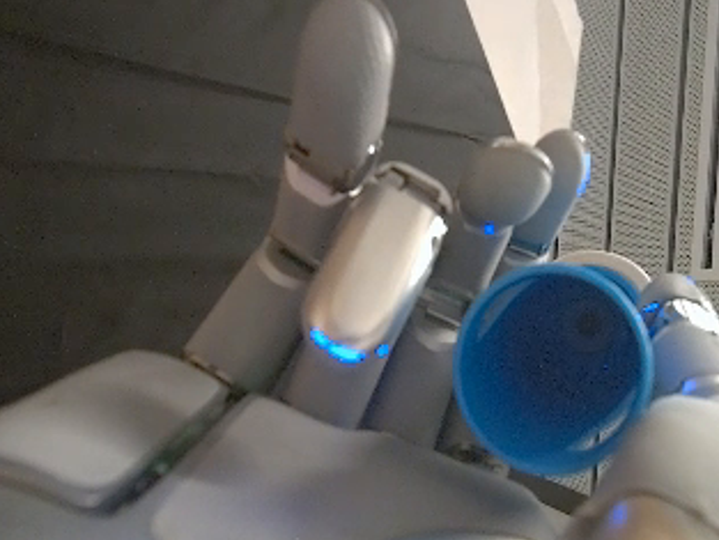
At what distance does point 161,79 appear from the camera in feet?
1.760

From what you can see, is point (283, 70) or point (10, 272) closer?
point (10, 272)

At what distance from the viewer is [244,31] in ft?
1.894

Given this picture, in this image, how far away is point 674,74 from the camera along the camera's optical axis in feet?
3.174

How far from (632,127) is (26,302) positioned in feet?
3.493

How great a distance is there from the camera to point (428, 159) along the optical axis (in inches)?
28.89

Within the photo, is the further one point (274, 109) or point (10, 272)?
point (274, 109)

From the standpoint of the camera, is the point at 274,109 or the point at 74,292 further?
the point at 274,109

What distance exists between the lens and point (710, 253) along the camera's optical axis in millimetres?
939

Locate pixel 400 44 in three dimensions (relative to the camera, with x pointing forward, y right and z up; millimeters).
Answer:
(691, 57, 271)

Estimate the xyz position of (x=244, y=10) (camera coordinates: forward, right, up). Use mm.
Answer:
(576, -119, 253)

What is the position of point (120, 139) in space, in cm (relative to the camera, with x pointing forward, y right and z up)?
(52.0, -22.6, 11.3)

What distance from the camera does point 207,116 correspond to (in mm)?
563

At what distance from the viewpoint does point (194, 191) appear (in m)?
0.561

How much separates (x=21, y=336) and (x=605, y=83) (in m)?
1.106

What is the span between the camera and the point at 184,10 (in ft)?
1.782

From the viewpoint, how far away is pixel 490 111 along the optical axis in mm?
792

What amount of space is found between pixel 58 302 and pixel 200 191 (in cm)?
16.6

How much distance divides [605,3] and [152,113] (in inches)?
38.13

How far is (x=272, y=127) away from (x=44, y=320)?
29.3 cm

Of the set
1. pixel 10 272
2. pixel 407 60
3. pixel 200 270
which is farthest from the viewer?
pixel 407 60

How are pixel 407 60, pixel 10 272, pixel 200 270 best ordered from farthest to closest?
pixel 407 60
pixel 200 270
pixel 10 272

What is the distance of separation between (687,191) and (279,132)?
81.6 centimetres
